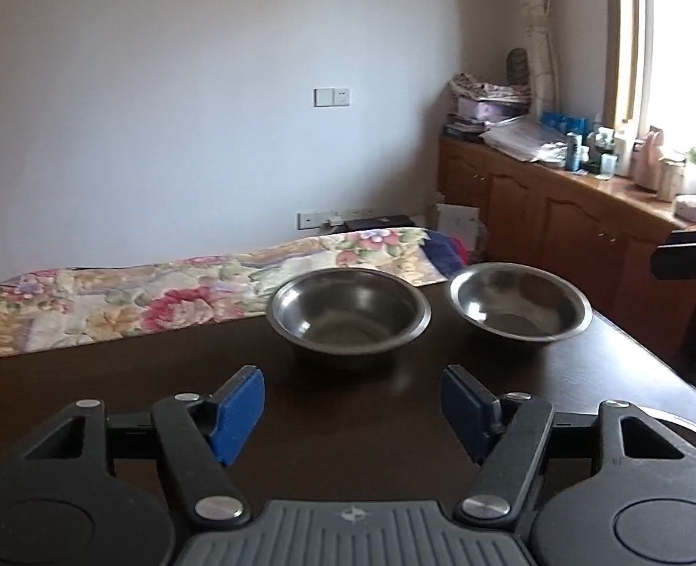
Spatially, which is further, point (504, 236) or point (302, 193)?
point (302, 193)

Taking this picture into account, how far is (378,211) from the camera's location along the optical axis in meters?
2.290

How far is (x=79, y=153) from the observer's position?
1.699 meters

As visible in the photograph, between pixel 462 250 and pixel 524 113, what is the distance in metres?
0.969

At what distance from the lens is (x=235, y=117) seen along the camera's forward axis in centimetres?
187.2

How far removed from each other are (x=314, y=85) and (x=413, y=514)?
2080 mm

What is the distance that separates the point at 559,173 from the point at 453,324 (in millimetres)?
1351

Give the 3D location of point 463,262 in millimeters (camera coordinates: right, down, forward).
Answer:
(373, -66, 1431)

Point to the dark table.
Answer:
[109,397]

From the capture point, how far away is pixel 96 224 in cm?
186.1

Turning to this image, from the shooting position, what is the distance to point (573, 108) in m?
1.762

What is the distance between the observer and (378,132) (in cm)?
210.4

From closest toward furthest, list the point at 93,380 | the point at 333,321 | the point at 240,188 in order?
the point at 93,380
the point at 333,321
the point at 240,188

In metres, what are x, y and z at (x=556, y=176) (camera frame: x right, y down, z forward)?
(0.772, -0.390, 1.517)

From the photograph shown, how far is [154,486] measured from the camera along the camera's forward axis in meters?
0.239

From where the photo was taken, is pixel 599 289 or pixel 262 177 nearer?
pixel 599 289

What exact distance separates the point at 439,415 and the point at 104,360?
285 millimetres

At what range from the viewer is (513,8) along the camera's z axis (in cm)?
197.7
